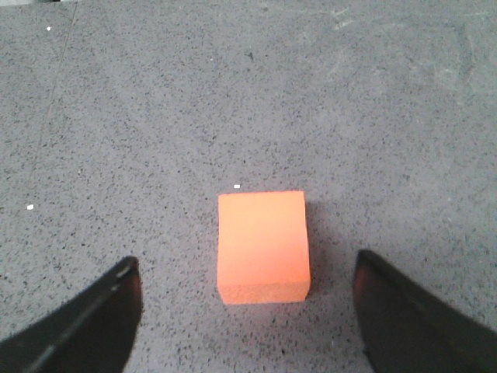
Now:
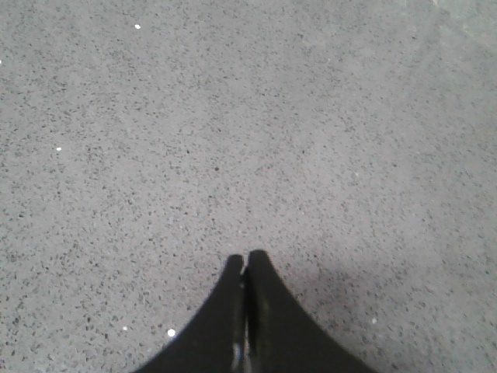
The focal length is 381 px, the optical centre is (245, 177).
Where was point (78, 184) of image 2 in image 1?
out of view
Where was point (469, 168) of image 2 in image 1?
out of view
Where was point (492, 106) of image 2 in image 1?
out of view
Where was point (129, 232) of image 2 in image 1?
out of view
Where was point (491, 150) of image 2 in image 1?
out of view
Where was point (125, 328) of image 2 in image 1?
out of view
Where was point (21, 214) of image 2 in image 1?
out of view
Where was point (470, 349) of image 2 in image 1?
out of view
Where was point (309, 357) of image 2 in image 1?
on the gripper
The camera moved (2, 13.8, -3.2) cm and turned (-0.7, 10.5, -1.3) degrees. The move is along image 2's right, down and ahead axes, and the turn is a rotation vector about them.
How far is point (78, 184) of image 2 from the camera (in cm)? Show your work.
In image 1: out of view, so can't triangulate
Estimated depth ≈ 28.2 cm
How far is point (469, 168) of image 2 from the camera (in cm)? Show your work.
In image 1: out of view, so can't triangulate
Estimated depth ≈ 33.7 cm
